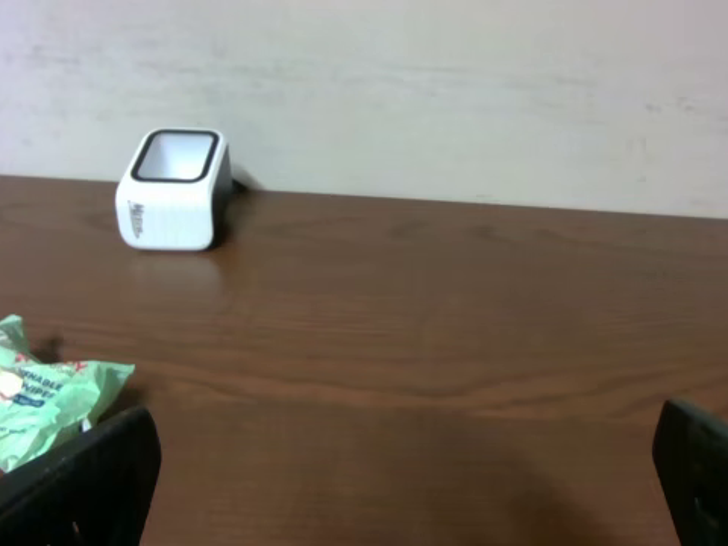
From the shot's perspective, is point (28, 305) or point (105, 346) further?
point (28, 305)

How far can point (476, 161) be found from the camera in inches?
22.70

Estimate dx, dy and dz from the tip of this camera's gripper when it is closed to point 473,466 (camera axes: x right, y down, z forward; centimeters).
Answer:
(5.7, 7.7, 18.6)

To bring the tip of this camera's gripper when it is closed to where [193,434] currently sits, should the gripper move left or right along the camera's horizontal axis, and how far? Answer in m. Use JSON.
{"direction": "left", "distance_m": 0.108}

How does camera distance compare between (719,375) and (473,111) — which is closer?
(719,375)

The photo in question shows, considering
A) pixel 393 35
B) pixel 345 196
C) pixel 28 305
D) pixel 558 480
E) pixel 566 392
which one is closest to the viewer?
pixel 558 480

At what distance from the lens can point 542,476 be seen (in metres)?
0.274

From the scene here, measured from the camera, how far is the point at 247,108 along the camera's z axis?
566 mm

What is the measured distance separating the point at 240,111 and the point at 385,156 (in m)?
0.173

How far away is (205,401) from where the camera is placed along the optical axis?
0.323 meters

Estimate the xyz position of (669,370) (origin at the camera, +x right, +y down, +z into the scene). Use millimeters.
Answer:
(226, 73, 347)

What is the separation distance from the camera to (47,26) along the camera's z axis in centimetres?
53.9

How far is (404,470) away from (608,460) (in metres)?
0.123

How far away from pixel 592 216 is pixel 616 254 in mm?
96

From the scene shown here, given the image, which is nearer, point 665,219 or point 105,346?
point 105,346

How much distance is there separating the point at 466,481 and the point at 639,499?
0.314ft

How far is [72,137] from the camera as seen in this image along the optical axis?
0.599 metres

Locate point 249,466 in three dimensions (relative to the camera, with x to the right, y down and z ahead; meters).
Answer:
(-0.064, 0.109, 0.282)

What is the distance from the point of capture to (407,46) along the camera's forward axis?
519 millimetres

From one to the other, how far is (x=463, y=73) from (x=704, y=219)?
0.353 m

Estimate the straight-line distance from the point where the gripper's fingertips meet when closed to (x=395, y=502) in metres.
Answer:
0.189

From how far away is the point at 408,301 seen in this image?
421mm

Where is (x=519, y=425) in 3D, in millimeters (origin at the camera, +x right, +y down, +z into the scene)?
(99, 97, 306)

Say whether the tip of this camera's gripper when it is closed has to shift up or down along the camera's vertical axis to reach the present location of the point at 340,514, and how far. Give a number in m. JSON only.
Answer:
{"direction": "down", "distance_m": 0.091}

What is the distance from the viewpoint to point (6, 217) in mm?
539

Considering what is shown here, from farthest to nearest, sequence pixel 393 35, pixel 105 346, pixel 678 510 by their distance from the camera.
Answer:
pixel 393 35 > pixel 105 346 > pixel 678 510

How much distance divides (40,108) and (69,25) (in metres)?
0.106
